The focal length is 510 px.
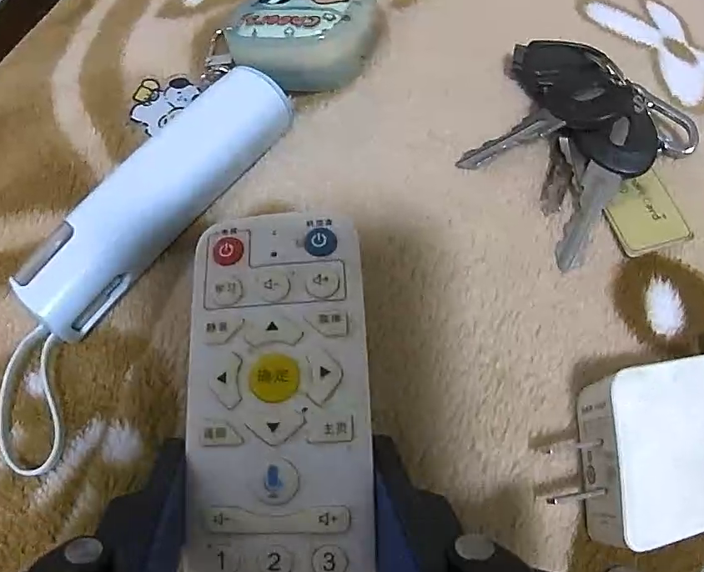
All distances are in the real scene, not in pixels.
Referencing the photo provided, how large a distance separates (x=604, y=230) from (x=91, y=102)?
0.198m

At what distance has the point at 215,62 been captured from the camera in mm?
189

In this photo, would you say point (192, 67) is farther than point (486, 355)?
Yes

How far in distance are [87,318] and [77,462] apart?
0.144 ft

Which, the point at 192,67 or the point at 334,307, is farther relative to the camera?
the point at 192,67

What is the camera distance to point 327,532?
96 mm

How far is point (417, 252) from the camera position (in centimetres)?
14.9

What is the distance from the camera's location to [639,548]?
9.8cm

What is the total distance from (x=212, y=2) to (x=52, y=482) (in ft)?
0.695

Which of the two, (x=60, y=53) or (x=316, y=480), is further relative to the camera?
(x=60, y=53)

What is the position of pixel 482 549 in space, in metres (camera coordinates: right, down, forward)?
(0.023, 0.043, 0.076)

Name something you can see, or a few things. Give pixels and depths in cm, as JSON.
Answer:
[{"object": "remote control", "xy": [277, 494], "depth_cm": 10.1}, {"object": "white plug adapter", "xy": [677, 452], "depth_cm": 10.6}, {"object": "patterned rug", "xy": [452, 310], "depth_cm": 14.2}, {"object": "pouch", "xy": [302, 27], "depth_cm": 17.0}]

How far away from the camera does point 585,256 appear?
149mm

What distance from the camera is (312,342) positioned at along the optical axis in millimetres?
116

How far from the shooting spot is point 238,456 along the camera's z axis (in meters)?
0.105

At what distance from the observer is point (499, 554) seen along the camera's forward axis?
0.075 metres

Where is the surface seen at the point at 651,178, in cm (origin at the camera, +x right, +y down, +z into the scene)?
(10.8, -3.9, 15.9)

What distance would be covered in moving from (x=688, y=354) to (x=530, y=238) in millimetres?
65
